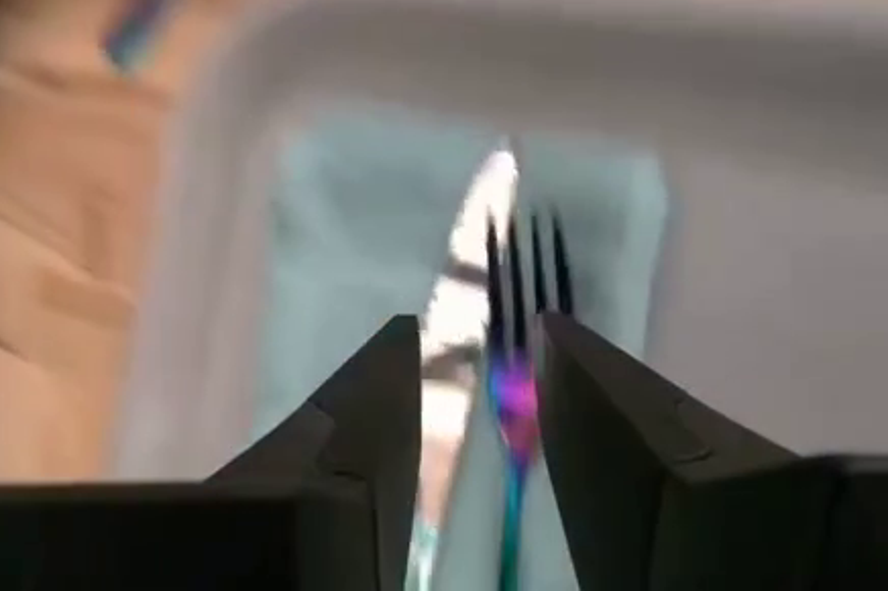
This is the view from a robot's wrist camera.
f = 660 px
The correct sideways move for the gripper to line up with the iridescent fork located at <514, 392> is to the right.
In image terms, the vertical direction the iridescent fork located at <514, 392> must move to reach the knife located at <465, 255> is up.
